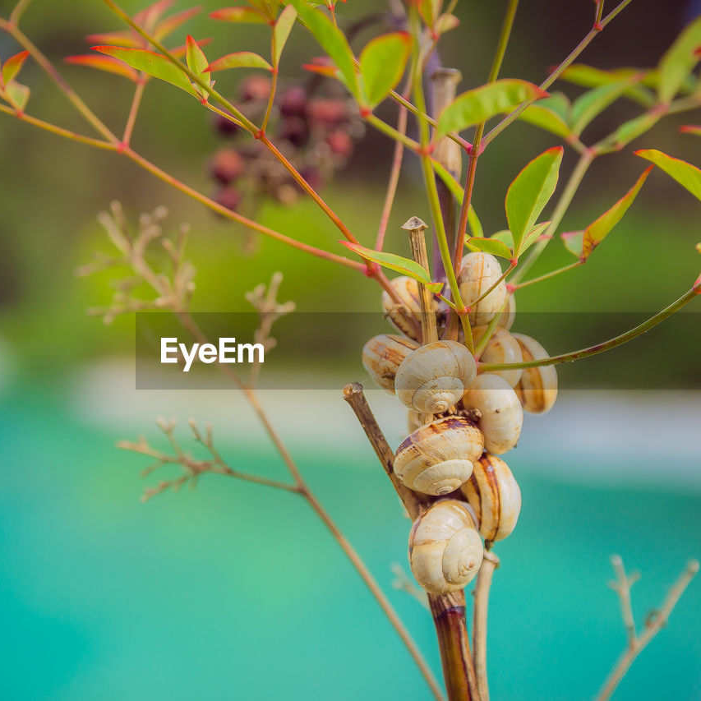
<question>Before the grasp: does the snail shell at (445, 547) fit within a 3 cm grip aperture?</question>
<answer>Yes</answer>
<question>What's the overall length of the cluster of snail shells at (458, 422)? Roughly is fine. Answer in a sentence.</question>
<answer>I'd put the cluster of snail shells at (458, 422) at 5 cm.</answer>
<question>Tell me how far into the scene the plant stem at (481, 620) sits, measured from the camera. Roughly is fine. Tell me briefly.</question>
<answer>Roughly 13 cm from the viewpoint.</answer>
